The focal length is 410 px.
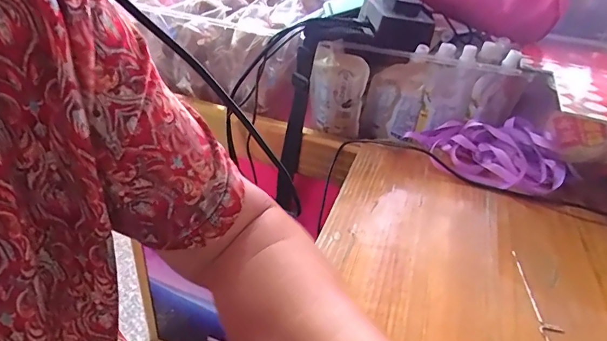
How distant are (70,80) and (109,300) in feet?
0.456

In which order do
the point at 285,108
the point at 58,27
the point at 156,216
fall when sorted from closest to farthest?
the point at 58,27
the point at 156,216
the point at 285,108

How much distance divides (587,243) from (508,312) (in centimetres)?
13.8

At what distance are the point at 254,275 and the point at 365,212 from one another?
17.6cm

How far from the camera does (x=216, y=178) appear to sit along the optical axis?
0.817 ft

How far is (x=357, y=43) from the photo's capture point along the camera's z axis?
511 mm

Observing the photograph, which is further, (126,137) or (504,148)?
(504,148)

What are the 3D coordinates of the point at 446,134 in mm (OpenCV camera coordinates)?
(189, -48, 544)

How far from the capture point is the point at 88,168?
7.77 inches

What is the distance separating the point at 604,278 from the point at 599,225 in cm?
8.5

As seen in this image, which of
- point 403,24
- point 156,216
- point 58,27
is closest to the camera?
point 58,27

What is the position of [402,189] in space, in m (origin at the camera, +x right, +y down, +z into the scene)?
(0.102, 0.019, 0.427)

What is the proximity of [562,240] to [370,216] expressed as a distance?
175 millimetres

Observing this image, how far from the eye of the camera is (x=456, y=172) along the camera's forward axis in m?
0.450

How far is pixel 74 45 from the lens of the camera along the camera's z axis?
0.182 meters

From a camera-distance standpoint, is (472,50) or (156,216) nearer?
(156,216)

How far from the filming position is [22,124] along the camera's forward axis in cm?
18.9

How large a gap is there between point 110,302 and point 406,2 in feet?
1.560

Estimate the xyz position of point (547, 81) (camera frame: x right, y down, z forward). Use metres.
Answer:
(0.273, -0.100, 0.461)

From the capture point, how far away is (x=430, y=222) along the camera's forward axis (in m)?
0.376

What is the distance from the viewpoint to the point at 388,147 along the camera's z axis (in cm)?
50.0

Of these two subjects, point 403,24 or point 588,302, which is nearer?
point 588,302

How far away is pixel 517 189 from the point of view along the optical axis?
0.429 m
